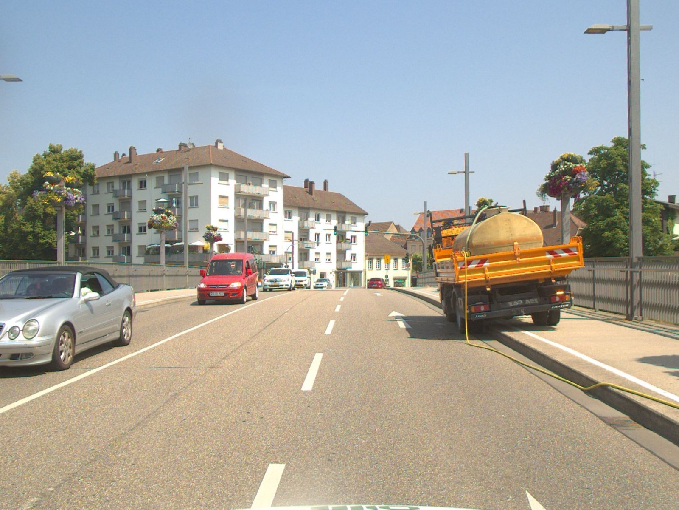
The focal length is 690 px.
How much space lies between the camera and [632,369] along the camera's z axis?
8.41 meters

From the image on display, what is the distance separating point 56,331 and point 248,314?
952 centimetres

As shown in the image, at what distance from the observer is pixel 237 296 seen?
77.4ft

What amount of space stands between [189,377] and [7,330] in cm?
269

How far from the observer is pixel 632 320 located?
14.4 meters

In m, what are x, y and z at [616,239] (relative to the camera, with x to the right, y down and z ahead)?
(22.55, -1.17, 56.21)

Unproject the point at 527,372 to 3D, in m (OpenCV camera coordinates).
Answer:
(2.49, 1.49, 9.14)

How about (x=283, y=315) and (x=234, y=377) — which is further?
(x=283, y=315)

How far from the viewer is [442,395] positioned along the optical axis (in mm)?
7556

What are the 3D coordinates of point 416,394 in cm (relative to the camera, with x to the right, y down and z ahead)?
(87, 149, 774)

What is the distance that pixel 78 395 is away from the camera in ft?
24.7

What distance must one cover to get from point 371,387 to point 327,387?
0.51 m

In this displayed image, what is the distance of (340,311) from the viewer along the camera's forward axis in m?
19.6

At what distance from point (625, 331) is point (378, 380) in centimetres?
600

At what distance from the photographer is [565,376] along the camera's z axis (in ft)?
28.7

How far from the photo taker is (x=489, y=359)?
10.5m

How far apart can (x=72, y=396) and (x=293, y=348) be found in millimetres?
4438

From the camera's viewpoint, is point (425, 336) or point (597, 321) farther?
point (597, 321)

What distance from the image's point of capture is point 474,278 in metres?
12.8

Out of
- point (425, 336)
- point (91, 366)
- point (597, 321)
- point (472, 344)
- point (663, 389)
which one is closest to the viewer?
point (663, 389)

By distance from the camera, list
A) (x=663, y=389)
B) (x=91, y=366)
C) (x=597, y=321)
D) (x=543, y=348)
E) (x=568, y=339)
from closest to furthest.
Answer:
1. (x=663, y=389)
2. (x=91, y=366)
3. (x=543, y=348)
4. (x=568, y=339)
5. (x=597, y=321)

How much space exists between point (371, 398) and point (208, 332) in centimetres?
704

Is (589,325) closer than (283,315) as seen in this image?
Yes
